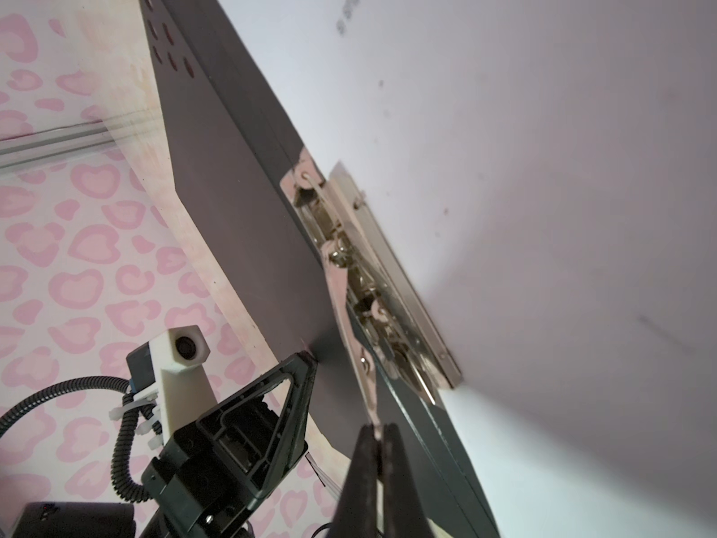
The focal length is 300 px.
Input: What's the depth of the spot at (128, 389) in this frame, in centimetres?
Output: 25.0 centimetres
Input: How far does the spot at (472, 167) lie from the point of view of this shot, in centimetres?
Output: 5.9 centimetres
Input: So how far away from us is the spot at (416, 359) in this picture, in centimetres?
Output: 11.0 centimetres
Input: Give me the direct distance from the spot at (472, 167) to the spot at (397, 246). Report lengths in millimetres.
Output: 34 millimetres
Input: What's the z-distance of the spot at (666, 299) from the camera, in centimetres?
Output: 4.6 centimetres
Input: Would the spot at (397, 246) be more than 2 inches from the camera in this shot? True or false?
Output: true
